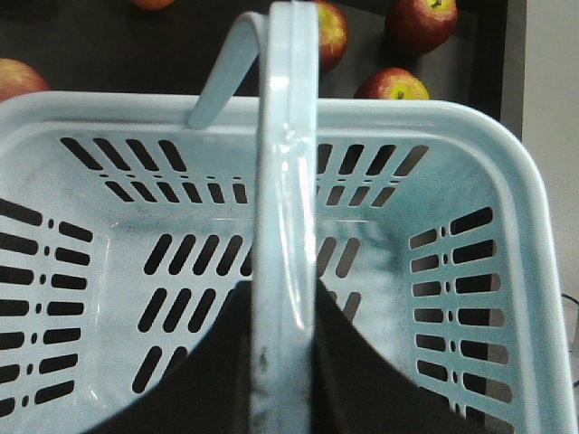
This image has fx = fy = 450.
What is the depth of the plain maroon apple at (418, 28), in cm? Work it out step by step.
Actual size ~ 7.5 cm
Opposite edges: (384, 28), (455, 28)
Size in pixels = 455 - 384 = 71 px
Depth = focal length * actual size / size in pixels = 450 * 7.5 / 71 = 47.5 cm
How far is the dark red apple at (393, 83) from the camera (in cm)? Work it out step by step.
Actual size ~ 5.9 cm
Opposite edges: (363, 83), (422, 83)
Size in pixels = 422 - 363 = 59 px
Depth = focal length * actual size / size in pixels = 450 * 5.9 / 59 = 45.0 cm
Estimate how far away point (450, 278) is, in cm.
27.0
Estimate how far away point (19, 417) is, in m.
0.251
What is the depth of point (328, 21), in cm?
46.3
